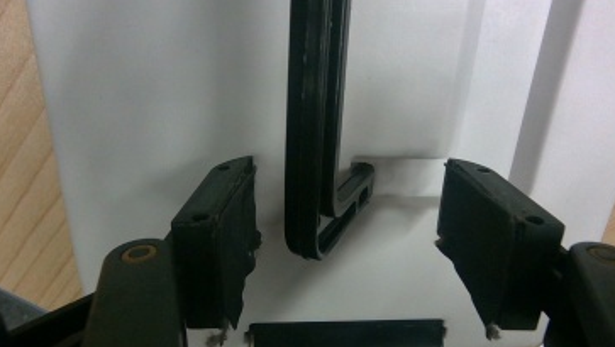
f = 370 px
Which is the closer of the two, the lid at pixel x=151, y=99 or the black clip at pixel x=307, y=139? The black clip
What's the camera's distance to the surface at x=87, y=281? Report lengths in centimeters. Roughly 10.9 centimeters
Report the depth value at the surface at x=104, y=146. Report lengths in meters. Roughly 0.107 meters
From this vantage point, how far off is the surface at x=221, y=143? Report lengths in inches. Roughly 4.3 inches
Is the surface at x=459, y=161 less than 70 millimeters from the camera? No
